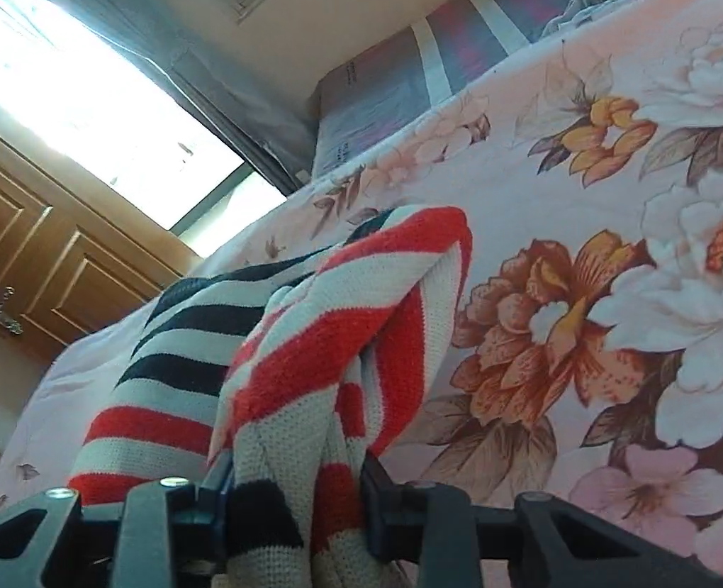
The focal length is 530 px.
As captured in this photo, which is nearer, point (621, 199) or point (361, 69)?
point (621, 199)

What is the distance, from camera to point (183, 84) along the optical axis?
5.314 ft

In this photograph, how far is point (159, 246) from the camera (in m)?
2.37

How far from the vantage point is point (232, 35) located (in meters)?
1.63

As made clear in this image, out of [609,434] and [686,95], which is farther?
[686,95]

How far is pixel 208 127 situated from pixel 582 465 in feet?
6.21

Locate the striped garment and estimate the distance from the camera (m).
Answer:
[348,337], 0.114 m

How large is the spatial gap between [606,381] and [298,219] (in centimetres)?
29.1

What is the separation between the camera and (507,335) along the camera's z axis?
0.22 meters

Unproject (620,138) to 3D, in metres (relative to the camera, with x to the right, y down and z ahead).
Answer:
(0.132, -0.080, 0.236)

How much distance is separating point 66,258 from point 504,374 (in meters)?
2.16

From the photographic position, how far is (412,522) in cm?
9.0

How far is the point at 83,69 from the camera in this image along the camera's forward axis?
2738mm

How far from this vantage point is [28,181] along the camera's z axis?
75.62 inches

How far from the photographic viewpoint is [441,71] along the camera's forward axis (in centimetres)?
114.7

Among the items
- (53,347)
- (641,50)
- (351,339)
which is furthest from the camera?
(53,347)

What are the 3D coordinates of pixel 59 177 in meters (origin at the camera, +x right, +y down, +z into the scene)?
(-1.337, -0.554, 2.059)
